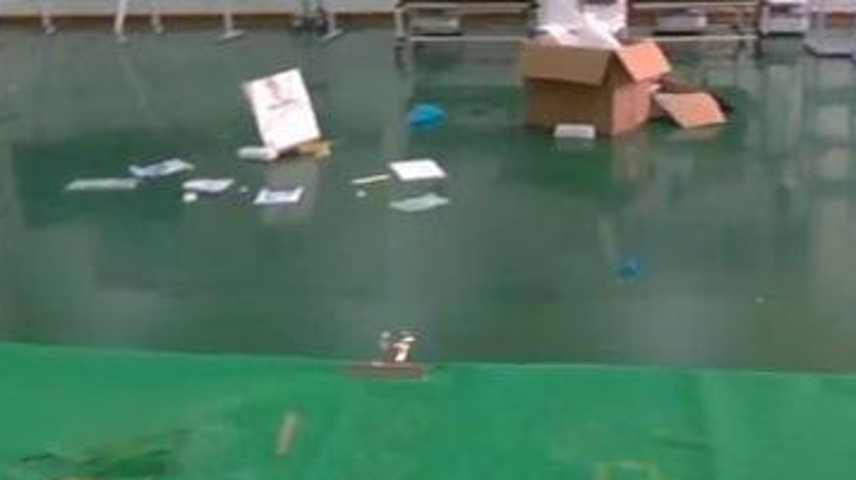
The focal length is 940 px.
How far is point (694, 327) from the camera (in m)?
2.73
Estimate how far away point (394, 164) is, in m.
4.18
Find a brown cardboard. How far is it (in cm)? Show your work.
Location: (598, 87)
Opposite edges: (525, 86), (650, 89)
Span in pixels = √((650 - 525)² + (89 - 86)²) = 125 px
Physical span ≈ 59.1 cm
Depth = focal length · physical span / span in pixels = 940 · 59.1 / 125 = 444.4 cm
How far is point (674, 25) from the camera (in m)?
6.89
